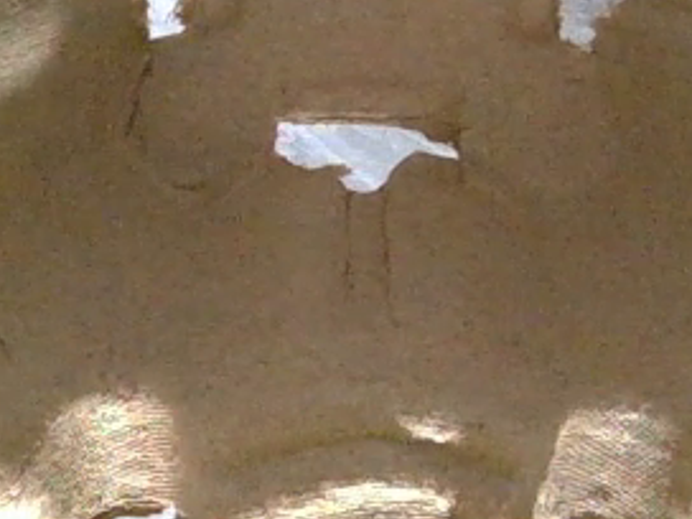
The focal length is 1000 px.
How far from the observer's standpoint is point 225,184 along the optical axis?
10.3cm

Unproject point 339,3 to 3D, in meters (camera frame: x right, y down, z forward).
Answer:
(-0.001, -0.026, 0.098)

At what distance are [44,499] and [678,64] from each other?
0.07m

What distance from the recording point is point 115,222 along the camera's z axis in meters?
0.10

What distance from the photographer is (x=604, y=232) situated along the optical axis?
0.321 feet

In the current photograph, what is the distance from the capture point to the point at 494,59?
100 mm

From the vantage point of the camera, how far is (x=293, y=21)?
9.9 cm

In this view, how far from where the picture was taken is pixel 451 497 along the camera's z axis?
89 mm

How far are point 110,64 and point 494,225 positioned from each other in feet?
0.14

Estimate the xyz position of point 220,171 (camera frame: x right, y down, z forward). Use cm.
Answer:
(-1.3, -0.9, 10.3)

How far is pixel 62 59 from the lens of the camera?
0.09 metres

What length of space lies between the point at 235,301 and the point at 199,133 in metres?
0.02

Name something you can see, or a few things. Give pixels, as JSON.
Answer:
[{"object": "pulp carrier", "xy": [372, 105]}]

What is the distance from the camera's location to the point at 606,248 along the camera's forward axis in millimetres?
97
